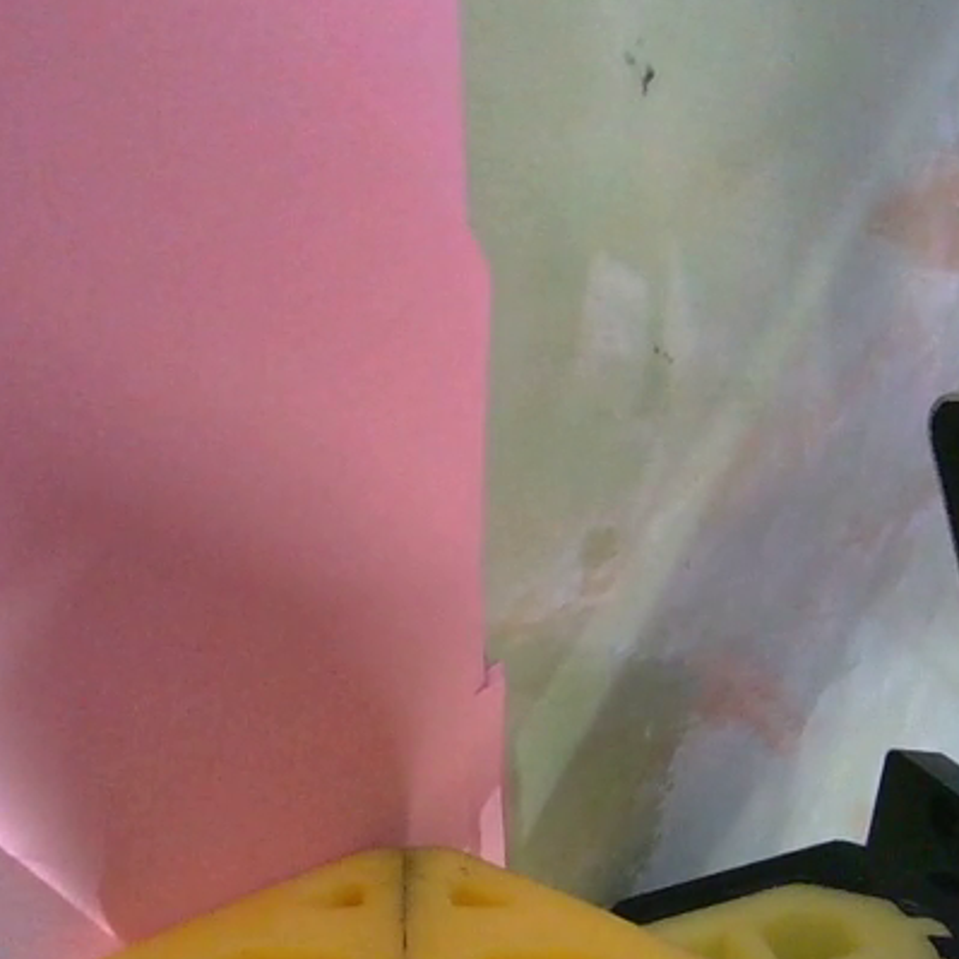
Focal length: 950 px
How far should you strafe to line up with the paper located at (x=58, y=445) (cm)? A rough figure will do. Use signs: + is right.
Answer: -2
